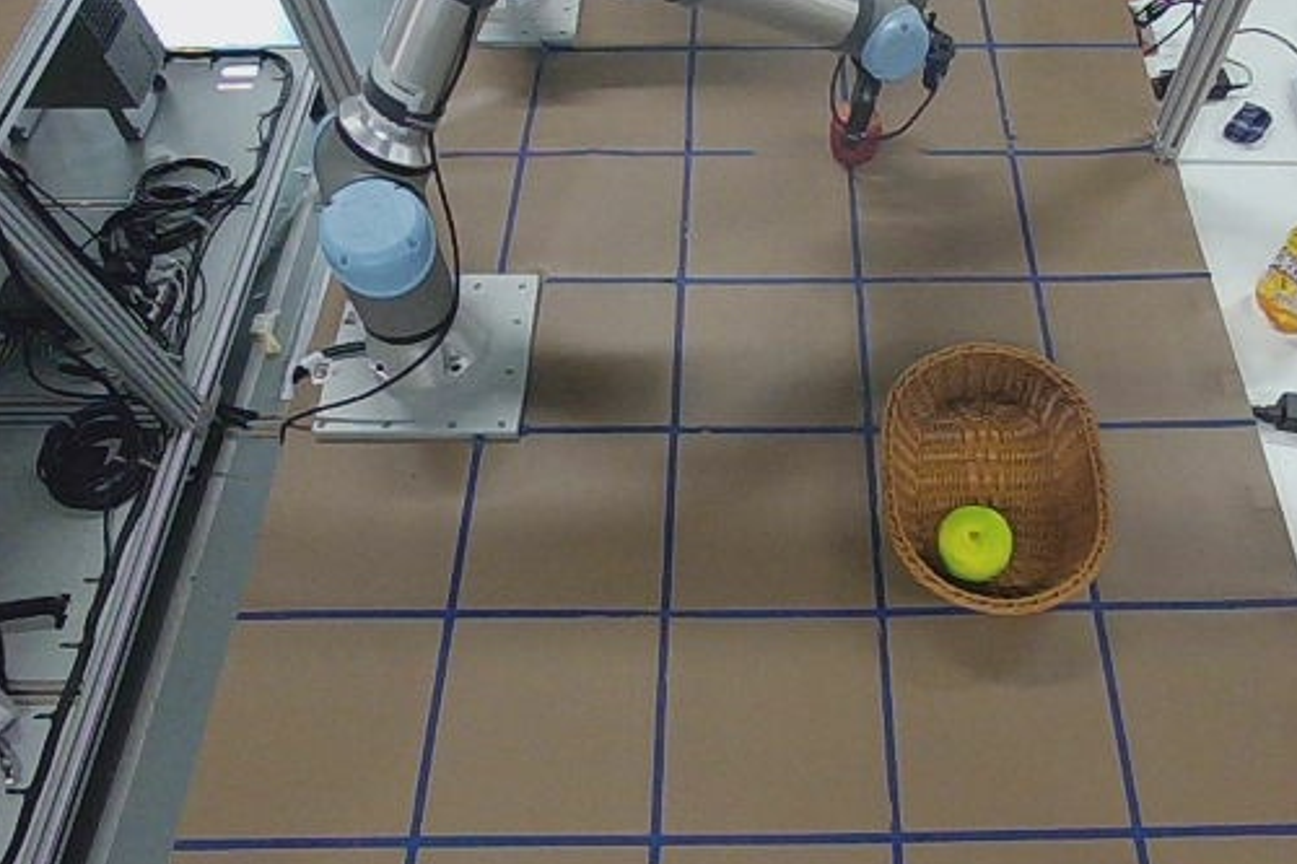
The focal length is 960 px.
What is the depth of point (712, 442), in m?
1.18
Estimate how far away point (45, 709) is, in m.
1.68
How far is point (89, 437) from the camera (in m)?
1.96
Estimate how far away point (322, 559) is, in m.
1.09
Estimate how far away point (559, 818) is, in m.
0.95
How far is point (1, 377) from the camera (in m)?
2.01
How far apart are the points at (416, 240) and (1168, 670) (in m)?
0.93
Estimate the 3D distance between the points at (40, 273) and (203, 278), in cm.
58.9
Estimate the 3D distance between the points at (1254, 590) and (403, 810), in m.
0.94
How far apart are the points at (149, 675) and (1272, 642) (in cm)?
194.9
